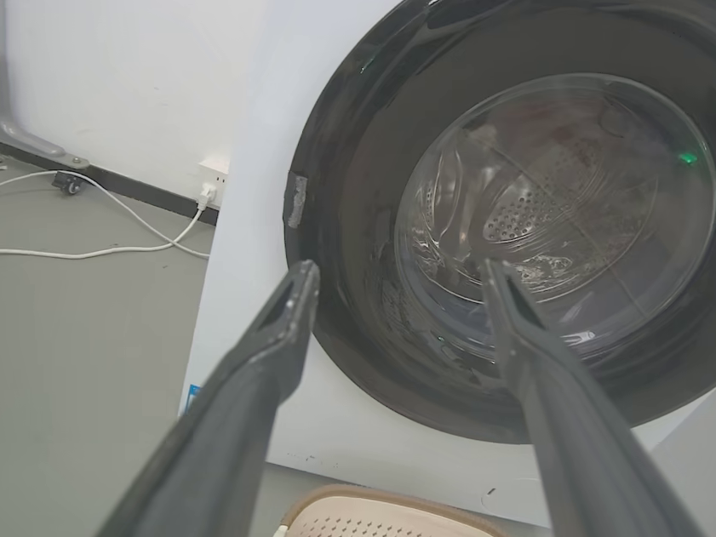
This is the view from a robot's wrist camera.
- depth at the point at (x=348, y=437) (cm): 57.8
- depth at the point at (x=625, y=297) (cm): 43.5
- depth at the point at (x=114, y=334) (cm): 77.4
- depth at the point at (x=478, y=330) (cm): 47.3
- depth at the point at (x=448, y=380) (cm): 47.1
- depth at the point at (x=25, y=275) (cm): 82.4
